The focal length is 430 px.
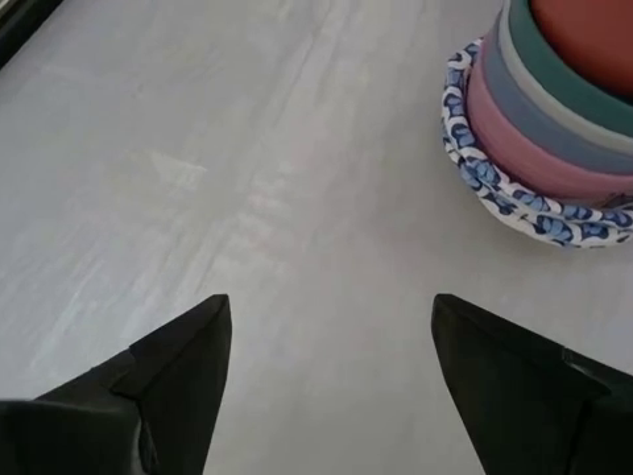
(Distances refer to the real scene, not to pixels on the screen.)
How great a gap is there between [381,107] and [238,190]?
0.133m

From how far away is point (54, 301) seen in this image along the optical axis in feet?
0.830

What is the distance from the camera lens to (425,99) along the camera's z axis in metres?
0.346

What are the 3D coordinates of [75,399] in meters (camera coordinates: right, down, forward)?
(-0.033, 0.022, 0.056)

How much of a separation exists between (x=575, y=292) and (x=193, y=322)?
28.7cm

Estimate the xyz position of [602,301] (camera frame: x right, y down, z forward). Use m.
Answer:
(0.189, 0.043, 0.292)

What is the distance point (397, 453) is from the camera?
23.9 cm

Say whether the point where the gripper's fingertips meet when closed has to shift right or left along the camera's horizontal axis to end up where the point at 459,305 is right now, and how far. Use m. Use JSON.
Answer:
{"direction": "right", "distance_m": 0.029}

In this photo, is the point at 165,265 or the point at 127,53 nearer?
the point at 165,265

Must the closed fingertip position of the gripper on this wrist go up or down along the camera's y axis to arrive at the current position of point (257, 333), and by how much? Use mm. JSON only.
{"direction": "down", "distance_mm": 38}

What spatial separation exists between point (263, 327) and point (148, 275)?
0.081 meters

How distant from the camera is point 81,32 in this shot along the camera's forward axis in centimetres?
33.6

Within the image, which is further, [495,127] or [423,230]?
[423,230]

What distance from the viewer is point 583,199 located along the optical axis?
23.8cm

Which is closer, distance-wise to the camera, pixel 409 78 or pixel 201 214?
pixel 201 214

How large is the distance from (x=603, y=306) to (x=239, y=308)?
0.785 feet

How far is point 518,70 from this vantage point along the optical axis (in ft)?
0.705

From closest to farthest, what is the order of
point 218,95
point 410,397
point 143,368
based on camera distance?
point 143,368 → point 410,397 → point 218,95

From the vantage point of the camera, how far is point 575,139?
8.29 inches

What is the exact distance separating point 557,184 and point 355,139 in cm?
14.1

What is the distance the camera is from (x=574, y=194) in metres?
0.236

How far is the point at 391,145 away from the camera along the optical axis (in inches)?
12.75

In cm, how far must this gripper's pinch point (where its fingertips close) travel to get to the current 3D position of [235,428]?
16.0

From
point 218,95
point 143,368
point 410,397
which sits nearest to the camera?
point 143,368

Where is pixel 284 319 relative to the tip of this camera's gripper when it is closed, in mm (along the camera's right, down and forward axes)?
(-24, 31, 153)

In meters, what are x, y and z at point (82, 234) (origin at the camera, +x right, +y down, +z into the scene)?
(-0.154, -0.002, 0.271)
